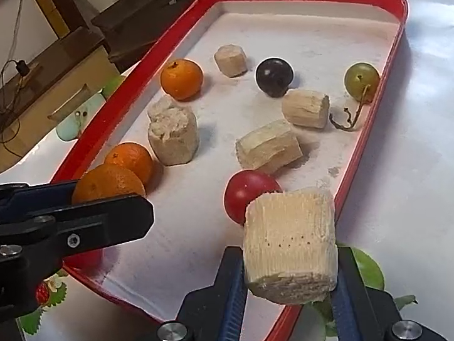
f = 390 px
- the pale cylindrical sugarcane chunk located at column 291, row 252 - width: 0.027 m
